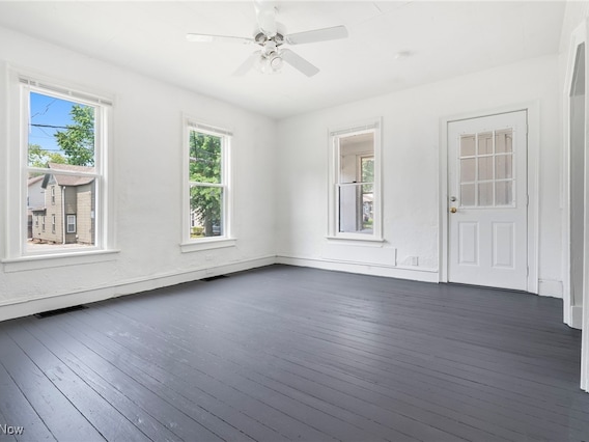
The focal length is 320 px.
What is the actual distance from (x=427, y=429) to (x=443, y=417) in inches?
5.3

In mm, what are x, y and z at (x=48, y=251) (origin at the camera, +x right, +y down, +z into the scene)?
(-2536, 314, 3328)

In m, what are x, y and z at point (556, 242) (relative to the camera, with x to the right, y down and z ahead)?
(2.97, 0.24, 3.59)

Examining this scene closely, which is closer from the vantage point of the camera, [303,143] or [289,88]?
[289,88]

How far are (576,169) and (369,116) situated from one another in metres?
2.92

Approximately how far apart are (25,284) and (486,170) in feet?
17.4

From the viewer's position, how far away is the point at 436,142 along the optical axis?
14.3ft

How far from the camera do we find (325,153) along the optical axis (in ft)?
18.0

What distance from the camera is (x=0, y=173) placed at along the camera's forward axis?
2.96 meters

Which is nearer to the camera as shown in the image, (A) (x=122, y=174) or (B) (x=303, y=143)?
(A) (x=122, y=174)

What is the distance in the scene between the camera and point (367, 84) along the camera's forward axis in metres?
4.40

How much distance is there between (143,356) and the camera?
227cm

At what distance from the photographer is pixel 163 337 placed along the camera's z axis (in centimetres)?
259

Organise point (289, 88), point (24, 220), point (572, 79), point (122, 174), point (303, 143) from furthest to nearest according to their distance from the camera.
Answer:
point (303, 143), point (289, 88), point (122, 174), point (24, 220), point (572, 79)

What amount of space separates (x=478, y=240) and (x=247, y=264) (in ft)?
11.6

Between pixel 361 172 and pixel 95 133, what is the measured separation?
3.93 meters

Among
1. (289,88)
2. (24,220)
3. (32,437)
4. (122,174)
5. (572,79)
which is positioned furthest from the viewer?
(289,88)

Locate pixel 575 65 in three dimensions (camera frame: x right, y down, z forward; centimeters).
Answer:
(193, -106, 217)

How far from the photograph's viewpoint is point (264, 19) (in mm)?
2514

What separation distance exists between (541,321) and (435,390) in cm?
179

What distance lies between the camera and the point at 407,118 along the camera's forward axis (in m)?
4.60

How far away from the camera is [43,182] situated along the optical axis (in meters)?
3.30
